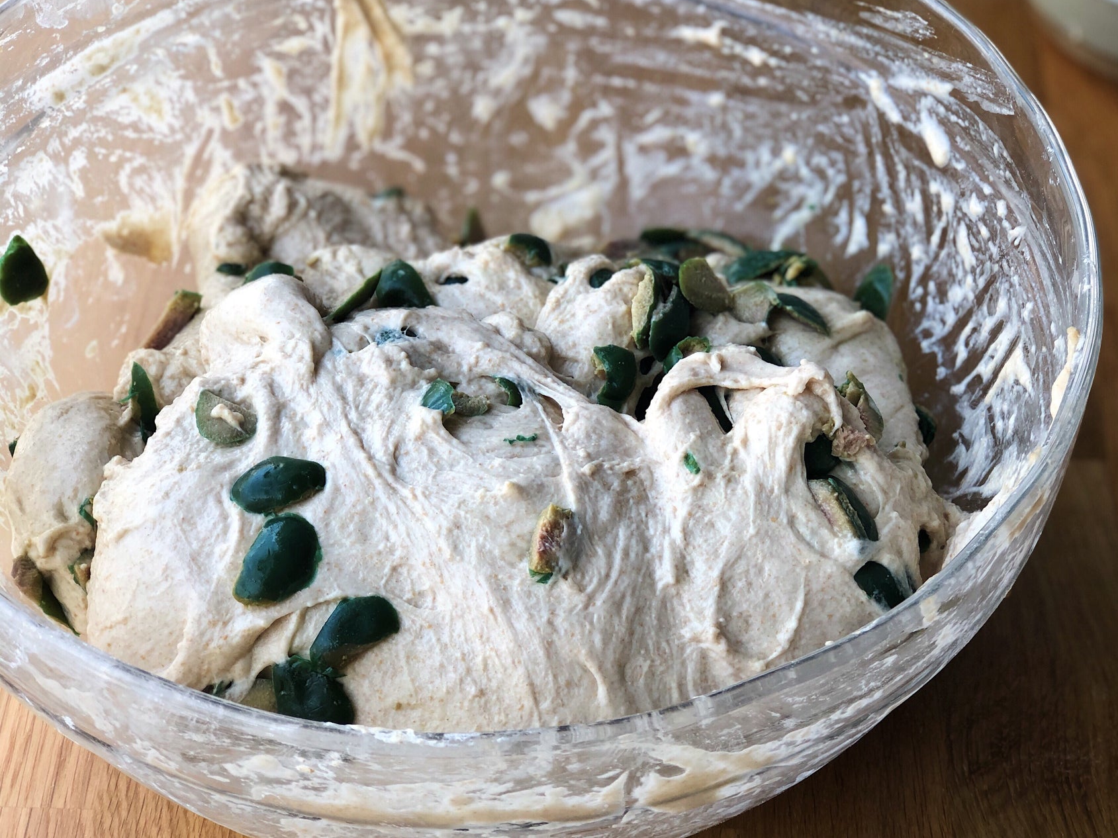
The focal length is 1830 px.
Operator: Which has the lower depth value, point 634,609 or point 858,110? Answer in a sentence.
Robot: The nearer to the camera, of point 634,609 and point 858,110, is point 634,609.
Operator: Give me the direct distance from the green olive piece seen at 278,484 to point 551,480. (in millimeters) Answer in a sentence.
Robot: Measured point to point, the green olive piece seen at 278,484 and point 551,480 are 58 mm apart.
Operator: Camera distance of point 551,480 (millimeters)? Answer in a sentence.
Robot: From the viewpoint of this photo, point 551,480 is 397 mm away.
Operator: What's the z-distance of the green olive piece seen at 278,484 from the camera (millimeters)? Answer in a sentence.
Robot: The distance from the camera to the green olive piece seen at 278,484 is 388 mm.
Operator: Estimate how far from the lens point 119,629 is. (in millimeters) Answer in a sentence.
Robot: The distance from the camera to point 119,629 comes out to 390 mm.
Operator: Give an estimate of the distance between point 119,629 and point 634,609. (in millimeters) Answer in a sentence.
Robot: The estimated distance from point 634,609 to point 119,629 is 110 mm.
